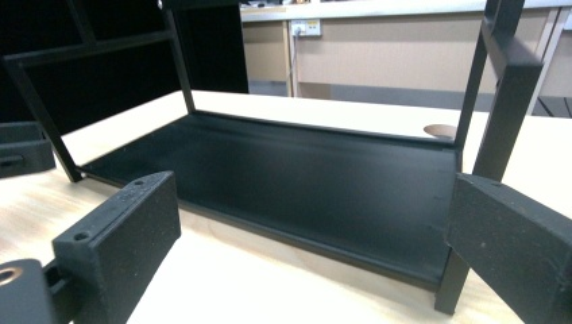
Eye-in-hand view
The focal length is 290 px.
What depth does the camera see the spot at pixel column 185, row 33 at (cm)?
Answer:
135.1 centimetres
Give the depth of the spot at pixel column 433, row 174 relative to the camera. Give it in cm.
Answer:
23.3 centimetres
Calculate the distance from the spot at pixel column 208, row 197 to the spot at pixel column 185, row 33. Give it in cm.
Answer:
135.0 centimetres
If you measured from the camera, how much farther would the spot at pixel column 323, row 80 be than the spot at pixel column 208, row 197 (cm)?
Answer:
147.9 centimetres
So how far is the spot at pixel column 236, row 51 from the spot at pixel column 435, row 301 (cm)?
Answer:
151.1 centimetres
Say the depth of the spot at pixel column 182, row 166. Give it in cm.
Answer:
27.3 centimetres
